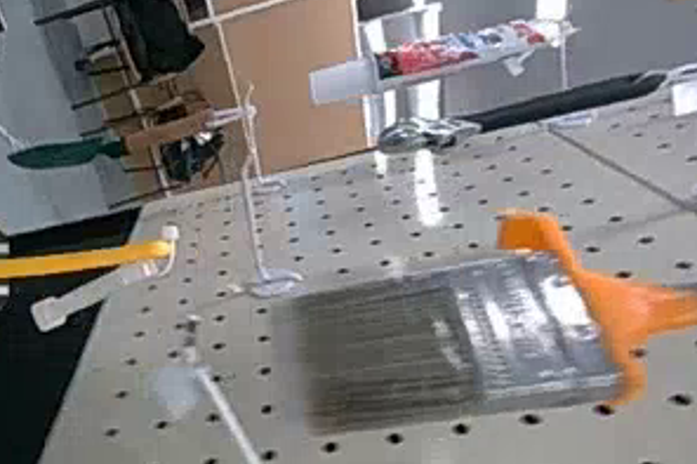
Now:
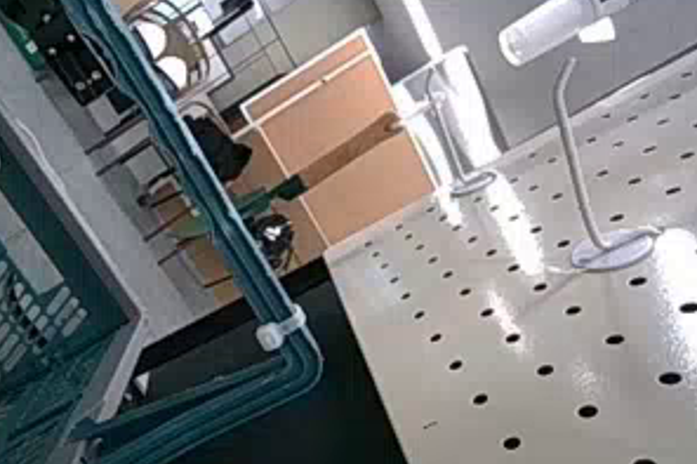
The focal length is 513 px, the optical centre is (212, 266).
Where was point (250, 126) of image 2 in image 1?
[210, 20]
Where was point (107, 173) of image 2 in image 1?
[48, 24]
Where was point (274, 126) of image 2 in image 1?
[233, 28]
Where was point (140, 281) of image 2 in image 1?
hidden
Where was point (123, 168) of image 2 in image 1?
[67, 24]
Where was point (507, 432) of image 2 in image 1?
[127, 387]
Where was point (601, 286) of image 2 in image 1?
[247, 306]
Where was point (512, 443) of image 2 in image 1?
[126, 395]
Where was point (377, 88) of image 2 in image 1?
[344, 22]
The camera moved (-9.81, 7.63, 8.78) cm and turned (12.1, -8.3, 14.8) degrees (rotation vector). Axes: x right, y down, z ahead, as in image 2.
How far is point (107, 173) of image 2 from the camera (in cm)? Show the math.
Match in image 1: (48, 24)
Lens distortion: small
Without the rotation = (48, 24) rotated by (-12.1, 8.3, -14.8) degrees = (97, 186)
Parallax in y = 186 − 173 = 13 px
Pixels from centre = 186 − 266 = -80 px
Depth = (focal length × move down − pixels from centre × move ahead) / parallax = (513 × 7.63 − (-80) × 8.78) / 13 = (3914.19 − (-702.4)) / 13 = 4616.59 / 13 = 355.1 cm
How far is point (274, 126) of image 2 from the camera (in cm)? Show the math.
Match in image 1: (233, 28)
Lens distortion: small
Without the rotation = (233, 28) rotated by (-12.1, 8.3, -14.8) degrees = (259, 140)
Parallax in x = 259 − 274 = -15 px
Pixels from centre = 259 − 212 = 47 px
Depth = (focal length × move right − pixels from centre × move ahead) / parallax = (513 × (-9.81) − 47 × 8.78) / (-15) = (-5032.53 − 412.66) / (-15) = -5445.19 / (-15) = 363.0 cm
